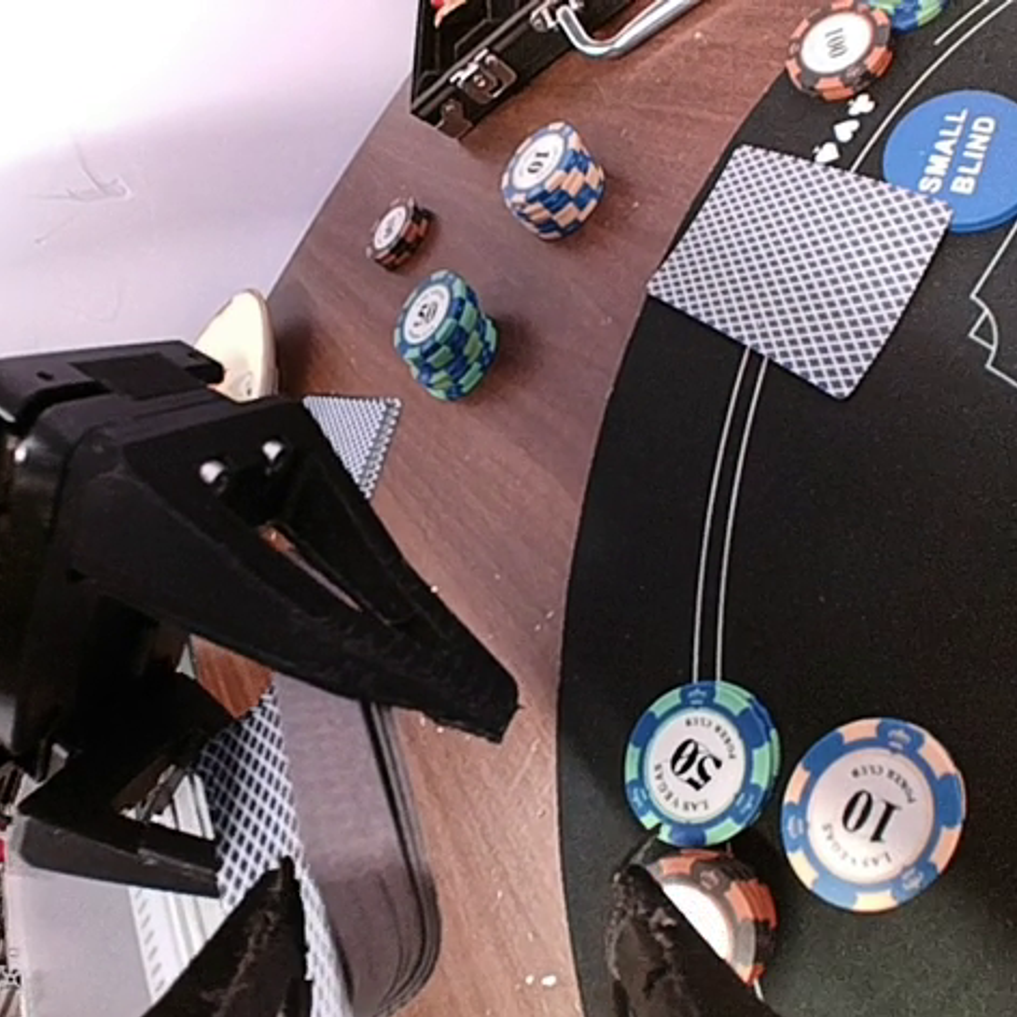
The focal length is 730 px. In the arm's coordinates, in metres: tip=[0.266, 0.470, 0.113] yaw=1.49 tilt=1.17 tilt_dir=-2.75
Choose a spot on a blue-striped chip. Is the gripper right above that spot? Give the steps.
Blue-striped chip: at (701, 765)
Where the gripper would land: (452, 903)
Offset right in the image ≈ -0.004 m
Offset up in the image ≈ 0.029 m
Image right, in the arm's axes = (cos(yaw), sin(yaw)) = (cos(1.49), sin(1.49)) = (0.081, 0.997)
Image up, in the arm's axes = (-sin(yaw), cos(yaw)) = (-0.997, 0.081)
Move = offset right × image right + offset up × image up = -0.004 × (0.081, 0.997) + 0.029 × (-0.997, 0.081) = (-0.029, -0.002) m
Goal = tip + move = (0.266, 0.470) + (-0.029, -0.002) = (0.237, 0.468) m
Distance to move = √((-0.029)² + (-0.002)²) = 0.029 m
Lined up (within 0.02 m)? 0.029 ≥ 0.02, so no
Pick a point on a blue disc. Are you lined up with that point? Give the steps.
Blue disc: at (970, 149)
Where the gripper would land: (452, 903)
Offset right in the image ≈ 0.120 m
Offset up in the image ≈ 0.153 m
Image right, in the arm's axes = (cos(yaw), sin(yaw)) = (cos(1.49), sin(1.49)) = (0.081, 0.997)
Image up, in the arm's axes = (-sin(yaw), cos(yaw)) = (-0.997, 0.081)
Move = offset right × image right + offset up × image up = 0.120 × (0.081, 0.997) + 0.153 × (-0.997, 0.081) = (-0.143, 0.132) m
Goal = tip + move = (0.266, 0.470) + (-0.143, 0.132) = (0.123, 0.602) m
Distance to move = √((-0.143)² + 0.132²) = 0.195 m
Lined up (within 0.02 m)? 0.195 ≥ 0.02, so no
